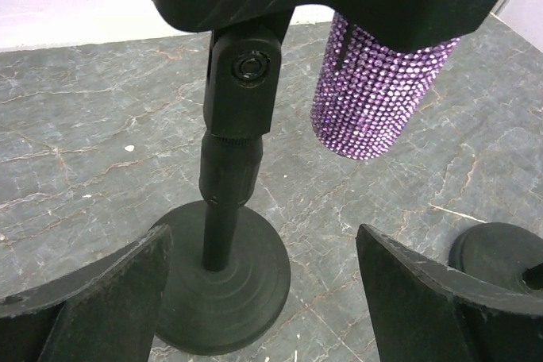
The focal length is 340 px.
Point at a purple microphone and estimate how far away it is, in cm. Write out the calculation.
Pixel: (375, 81)
Opposite edges: (319, 77), (418, 101)
Apparent size = √((418 − 319)² + (101 − 77)²) = 102 px
Actual size ≈ 3.3 cm
Distance = focal length × actual size ÷ apparent size = 340 × 3.3 ÷ 102 = 11.0 cm
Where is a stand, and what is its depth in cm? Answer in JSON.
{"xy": [228, 287], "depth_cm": 22.4}
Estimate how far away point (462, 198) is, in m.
0.331
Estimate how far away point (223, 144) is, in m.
0.120
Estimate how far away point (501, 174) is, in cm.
36.2
